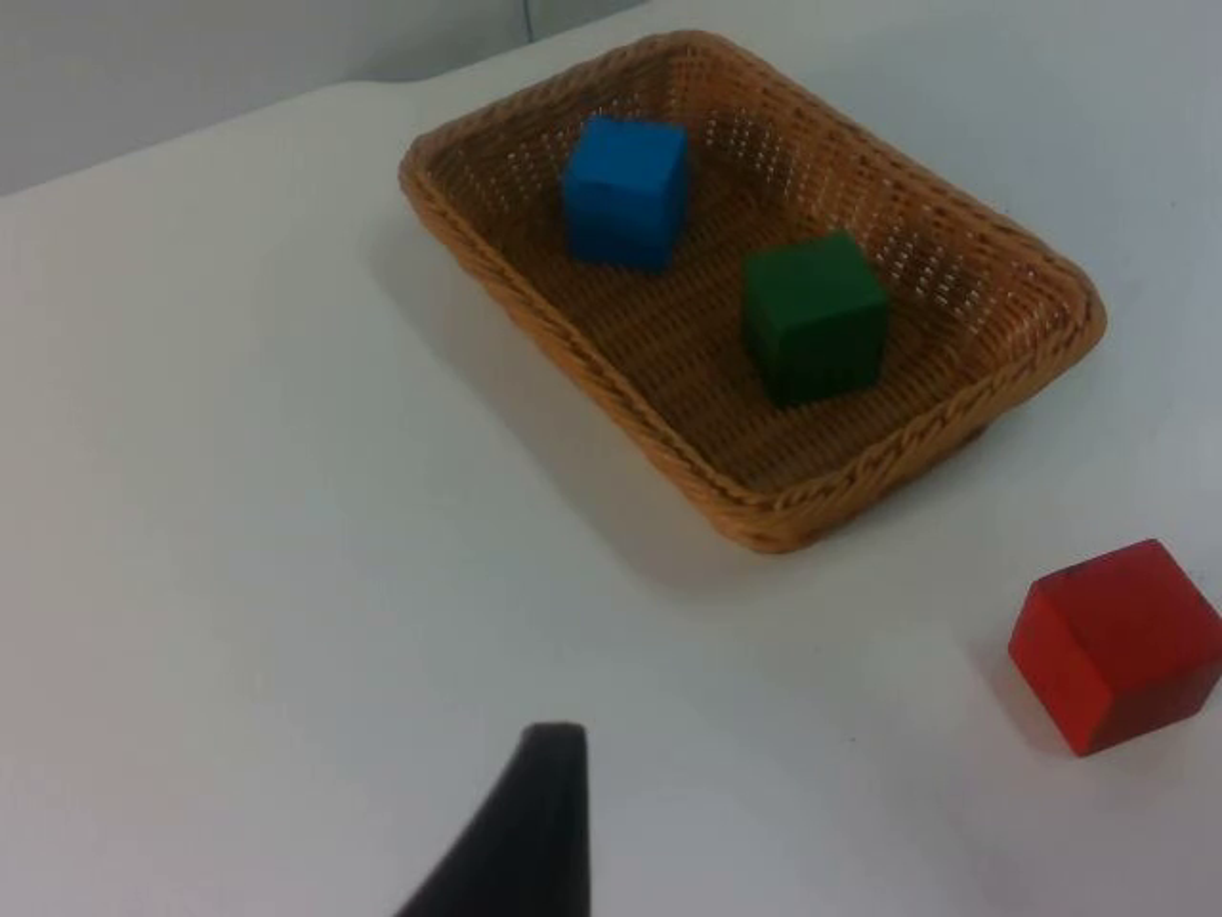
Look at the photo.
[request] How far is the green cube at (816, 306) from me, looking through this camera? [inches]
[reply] Estimated at 19.1 in.
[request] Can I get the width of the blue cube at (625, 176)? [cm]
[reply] Looks like 6.2 cm.
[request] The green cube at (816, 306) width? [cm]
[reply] The green cube at (816, 306): about 6.5 cm.
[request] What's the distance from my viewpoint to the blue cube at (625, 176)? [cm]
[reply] Roughly 54.6 cm.
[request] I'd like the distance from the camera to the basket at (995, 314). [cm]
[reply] Estimated at 51.2 cm.
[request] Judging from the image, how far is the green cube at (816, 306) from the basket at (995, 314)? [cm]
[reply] ~8.6 cm
